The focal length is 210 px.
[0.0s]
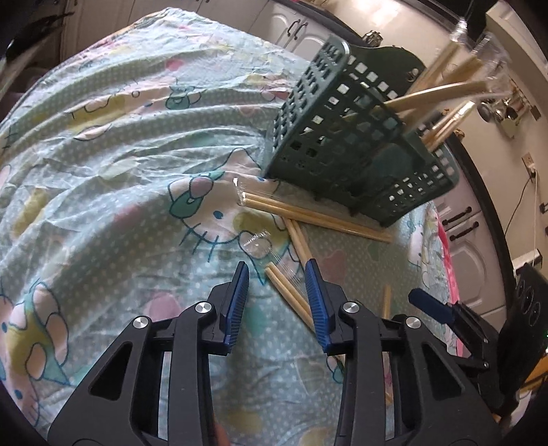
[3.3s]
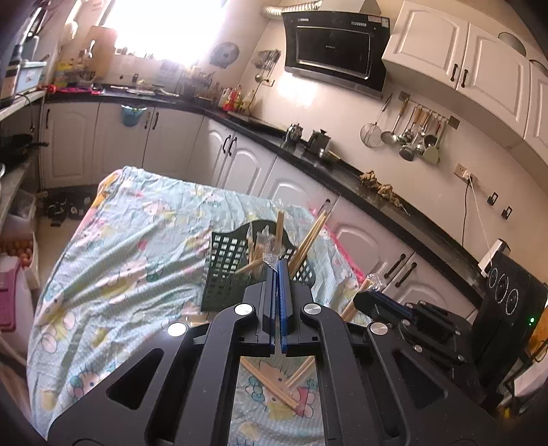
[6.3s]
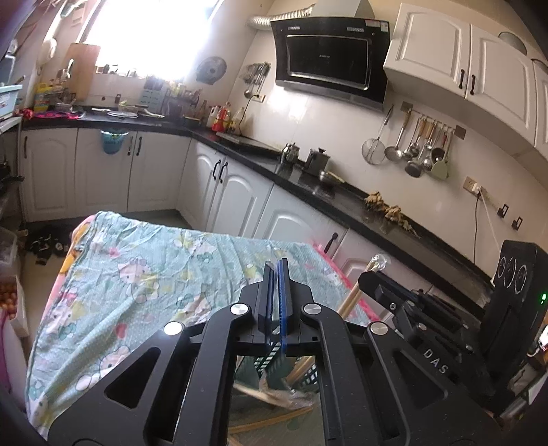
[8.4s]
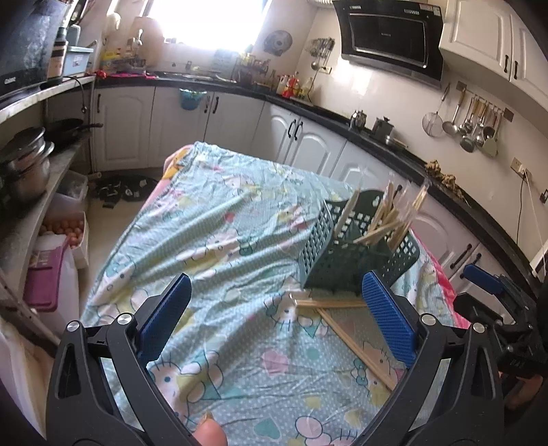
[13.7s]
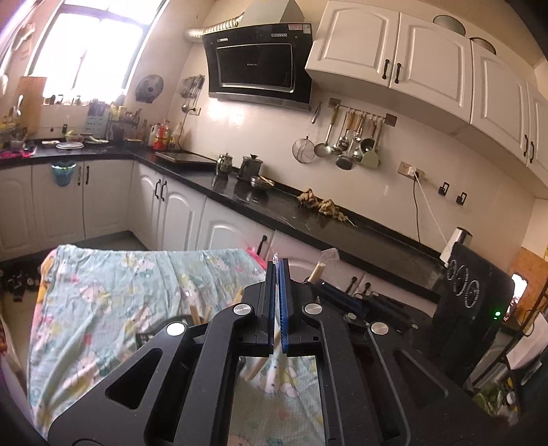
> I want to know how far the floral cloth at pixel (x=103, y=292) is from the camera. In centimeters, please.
Around 39.1 cm.
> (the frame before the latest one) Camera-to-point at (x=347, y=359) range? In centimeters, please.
Around 22.9 cm.
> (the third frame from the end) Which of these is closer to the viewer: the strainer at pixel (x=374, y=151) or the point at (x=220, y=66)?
The strainer at pixel (x=374, y=151).
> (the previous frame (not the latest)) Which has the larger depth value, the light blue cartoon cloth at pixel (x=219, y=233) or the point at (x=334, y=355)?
The light blue cartoon cloth at pixel (x=219, y=233).
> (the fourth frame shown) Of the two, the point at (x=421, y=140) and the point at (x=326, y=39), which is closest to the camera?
The point at (x=421, y=140).
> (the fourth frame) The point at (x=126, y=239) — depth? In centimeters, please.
Around 27.3 cm.
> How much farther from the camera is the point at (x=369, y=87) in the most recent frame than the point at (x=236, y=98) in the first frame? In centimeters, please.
65.9 cm.
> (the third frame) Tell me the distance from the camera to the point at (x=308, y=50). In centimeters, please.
Around 109.4 cm.
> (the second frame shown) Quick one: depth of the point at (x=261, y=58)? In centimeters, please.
Around 171.5 cm.
